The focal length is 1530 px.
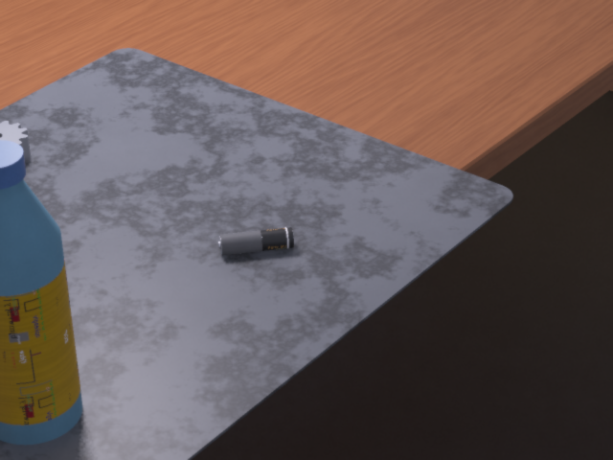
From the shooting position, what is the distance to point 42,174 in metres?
1.140

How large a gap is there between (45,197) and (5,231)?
0.298 metres

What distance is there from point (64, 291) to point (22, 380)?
2.22 inches

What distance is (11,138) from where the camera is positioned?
114.2 centimetres

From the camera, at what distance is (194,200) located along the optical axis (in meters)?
1.107

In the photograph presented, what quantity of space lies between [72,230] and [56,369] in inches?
8.75

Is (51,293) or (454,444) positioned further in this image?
(454,444)

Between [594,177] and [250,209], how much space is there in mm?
1279

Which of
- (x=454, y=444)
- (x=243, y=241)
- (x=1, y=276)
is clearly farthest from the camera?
(x=454, y=444)

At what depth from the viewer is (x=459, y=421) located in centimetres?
182.9

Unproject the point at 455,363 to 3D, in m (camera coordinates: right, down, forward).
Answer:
(0.187, 0.168, 1.920)

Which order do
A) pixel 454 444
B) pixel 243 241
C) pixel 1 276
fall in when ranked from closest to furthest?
1. pixel 1 276
2. pixel 243 241
3. pixel 454 444

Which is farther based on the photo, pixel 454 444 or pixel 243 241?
pixel 454 444

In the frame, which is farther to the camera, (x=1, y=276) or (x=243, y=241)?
(x=243, y=241)

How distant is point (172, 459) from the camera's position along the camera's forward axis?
877 millimetres

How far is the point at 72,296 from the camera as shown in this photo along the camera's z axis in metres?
1.011

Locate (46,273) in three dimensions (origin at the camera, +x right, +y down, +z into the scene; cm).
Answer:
(-14.2, 2.4, 83.5)

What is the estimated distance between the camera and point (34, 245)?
0.825 meters

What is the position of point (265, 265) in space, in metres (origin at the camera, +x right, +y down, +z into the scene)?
(-0.028, 0.024, 1.037)

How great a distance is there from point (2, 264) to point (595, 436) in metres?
1.126

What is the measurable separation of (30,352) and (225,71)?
0.478m

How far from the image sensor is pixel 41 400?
34.40 inches

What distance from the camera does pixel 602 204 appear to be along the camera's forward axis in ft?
7.290
